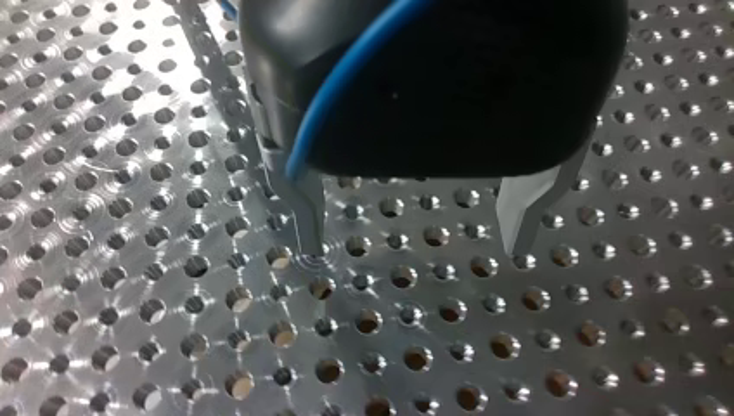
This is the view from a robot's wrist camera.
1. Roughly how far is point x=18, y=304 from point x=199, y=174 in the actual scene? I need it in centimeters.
7.5 cm
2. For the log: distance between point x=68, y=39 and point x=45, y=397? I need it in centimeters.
16.1 cm
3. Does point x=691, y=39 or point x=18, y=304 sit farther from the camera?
point x=691, y=39
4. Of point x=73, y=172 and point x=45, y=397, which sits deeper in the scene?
point x=73, y=172
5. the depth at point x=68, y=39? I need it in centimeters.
23.9 cm
